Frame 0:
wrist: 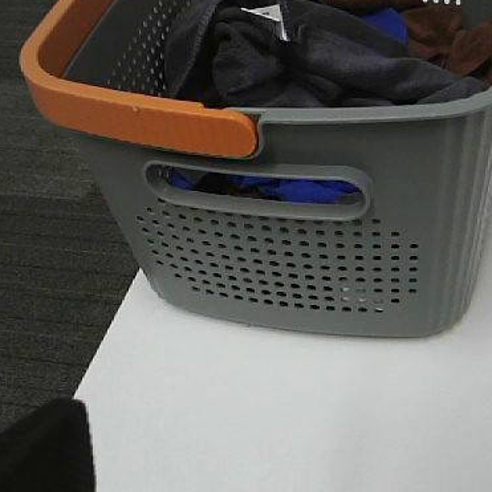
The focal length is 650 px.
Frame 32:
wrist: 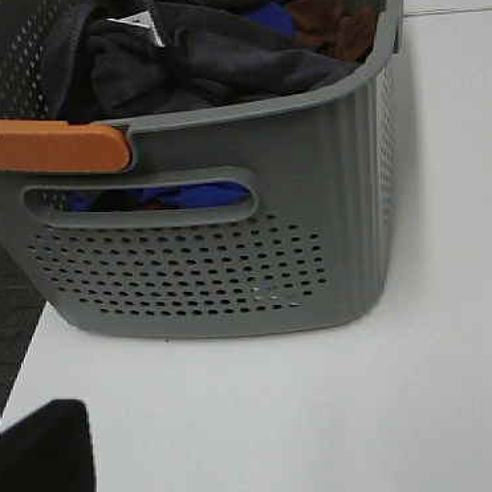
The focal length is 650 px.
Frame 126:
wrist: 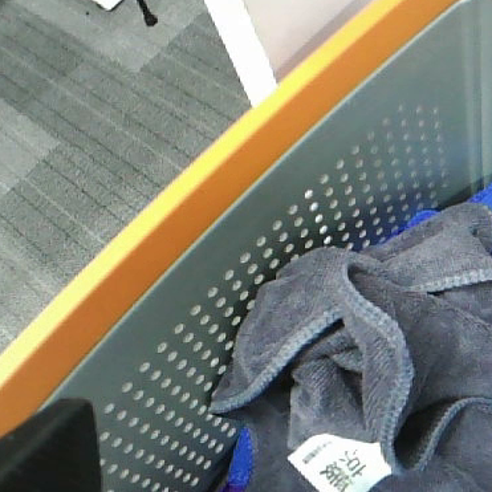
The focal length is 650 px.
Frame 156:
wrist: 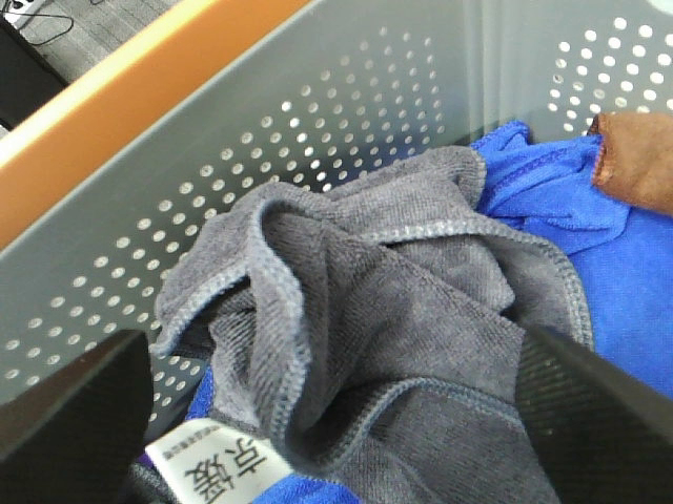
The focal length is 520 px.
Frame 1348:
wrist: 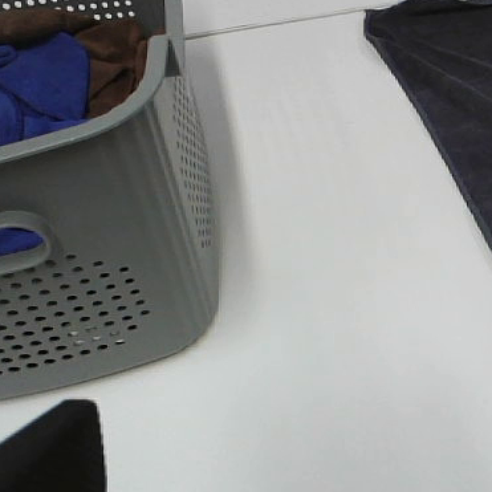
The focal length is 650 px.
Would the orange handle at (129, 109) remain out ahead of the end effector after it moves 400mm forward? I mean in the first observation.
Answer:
no
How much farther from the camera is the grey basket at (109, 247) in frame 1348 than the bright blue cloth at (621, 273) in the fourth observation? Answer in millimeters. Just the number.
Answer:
123
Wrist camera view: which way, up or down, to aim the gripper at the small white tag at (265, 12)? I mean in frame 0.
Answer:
up
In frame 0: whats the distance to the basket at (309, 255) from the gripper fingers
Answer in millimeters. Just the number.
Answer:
262
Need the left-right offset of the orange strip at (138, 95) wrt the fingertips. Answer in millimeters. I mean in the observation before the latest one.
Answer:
61 left
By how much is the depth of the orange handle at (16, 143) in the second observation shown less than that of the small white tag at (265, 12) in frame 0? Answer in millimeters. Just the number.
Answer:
131
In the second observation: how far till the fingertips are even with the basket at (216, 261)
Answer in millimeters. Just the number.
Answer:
248
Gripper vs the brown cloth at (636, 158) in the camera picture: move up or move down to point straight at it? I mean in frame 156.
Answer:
up
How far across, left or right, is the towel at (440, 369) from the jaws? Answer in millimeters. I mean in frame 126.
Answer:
44 right
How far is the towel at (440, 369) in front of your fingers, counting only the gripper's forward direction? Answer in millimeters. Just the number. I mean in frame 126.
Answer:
121
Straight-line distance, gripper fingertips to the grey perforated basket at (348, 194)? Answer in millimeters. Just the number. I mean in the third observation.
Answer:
208
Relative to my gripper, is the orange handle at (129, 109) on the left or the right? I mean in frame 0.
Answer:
left
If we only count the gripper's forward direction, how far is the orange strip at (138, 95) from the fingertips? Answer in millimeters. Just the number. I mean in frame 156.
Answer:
68
